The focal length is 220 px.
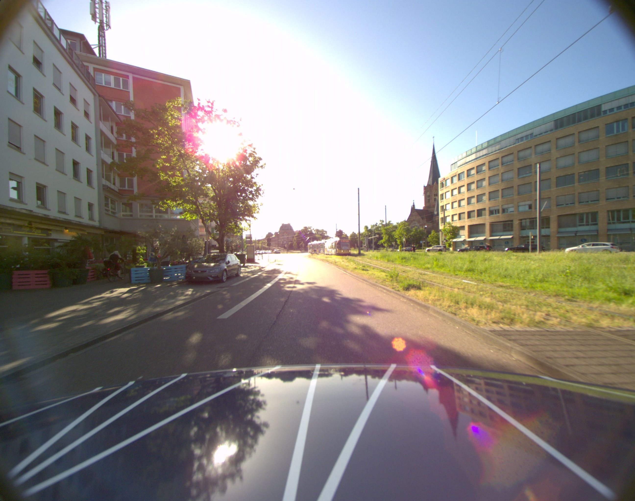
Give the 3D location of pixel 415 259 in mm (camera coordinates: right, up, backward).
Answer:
(8835, -556, -20321)

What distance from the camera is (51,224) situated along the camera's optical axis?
14553mm

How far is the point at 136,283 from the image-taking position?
37.2ft

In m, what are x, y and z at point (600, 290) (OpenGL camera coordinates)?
(7.93, -1.04, -6.27)

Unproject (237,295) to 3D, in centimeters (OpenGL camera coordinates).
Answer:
(-310, -162, -845)

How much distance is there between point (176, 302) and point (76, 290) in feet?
22.9

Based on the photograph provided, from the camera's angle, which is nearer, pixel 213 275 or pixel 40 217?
pixel 213 275

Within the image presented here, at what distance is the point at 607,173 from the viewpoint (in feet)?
120

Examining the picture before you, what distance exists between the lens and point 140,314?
242 inches

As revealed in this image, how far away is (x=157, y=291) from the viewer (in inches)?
362

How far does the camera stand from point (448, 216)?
2520 inches

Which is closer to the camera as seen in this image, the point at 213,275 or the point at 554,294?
the point at 554,294

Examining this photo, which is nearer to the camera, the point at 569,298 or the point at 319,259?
the point at 569,298

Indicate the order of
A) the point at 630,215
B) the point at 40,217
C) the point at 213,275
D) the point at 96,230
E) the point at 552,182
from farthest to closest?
the point at 552,182, the point at 630,215, the point at 96,230, the point at 40,217, the point at 213,275

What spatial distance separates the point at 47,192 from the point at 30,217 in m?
4.16

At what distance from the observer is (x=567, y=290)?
6.70 m

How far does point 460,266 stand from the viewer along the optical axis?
11.9 meters

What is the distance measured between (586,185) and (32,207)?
6824 cm

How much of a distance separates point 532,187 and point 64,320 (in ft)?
210

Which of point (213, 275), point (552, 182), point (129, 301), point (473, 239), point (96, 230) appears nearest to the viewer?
point (129, 301)

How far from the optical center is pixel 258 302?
728 cm

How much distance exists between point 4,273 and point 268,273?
39.2ft

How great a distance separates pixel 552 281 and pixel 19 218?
2482 centimetres
